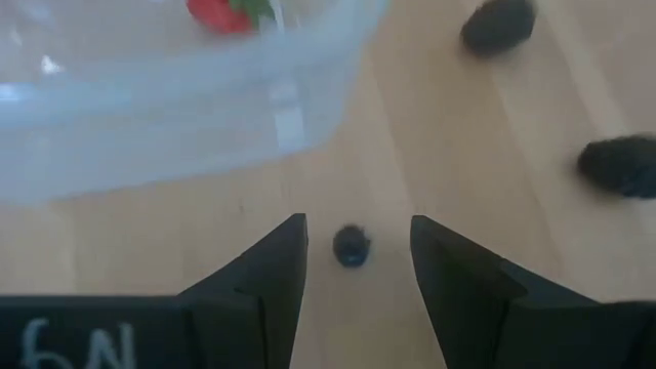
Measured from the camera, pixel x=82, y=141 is 13.9 cm away.
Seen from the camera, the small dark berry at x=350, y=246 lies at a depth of 12.2 cm.
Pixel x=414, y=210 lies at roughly 12.7 cm from the camera.
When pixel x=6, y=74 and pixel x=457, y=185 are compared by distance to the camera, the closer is pixel x=457, y=185.
